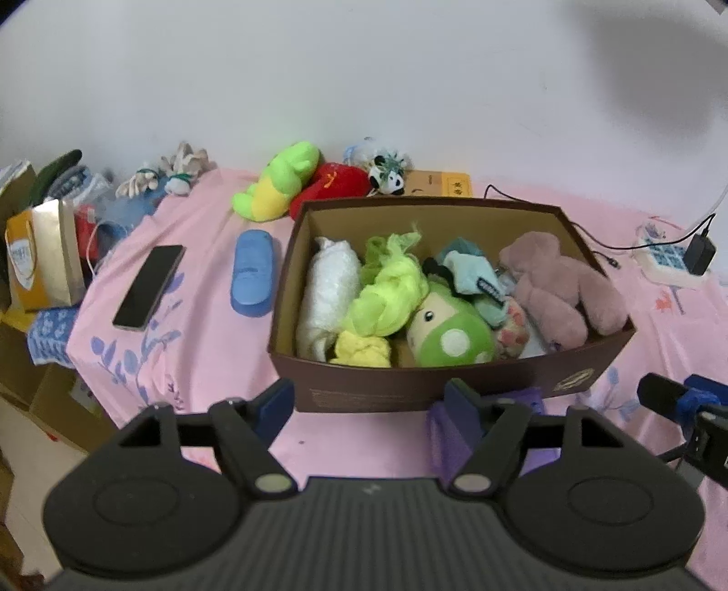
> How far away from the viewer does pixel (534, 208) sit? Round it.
About 38 centimetres
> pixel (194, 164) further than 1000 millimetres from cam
No
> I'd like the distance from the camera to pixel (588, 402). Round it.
About 31 centimetres
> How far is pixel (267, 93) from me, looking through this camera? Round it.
About 52 centimetres
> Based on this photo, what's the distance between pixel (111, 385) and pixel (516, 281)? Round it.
About 56 centimetres
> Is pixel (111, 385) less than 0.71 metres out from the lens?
Yes
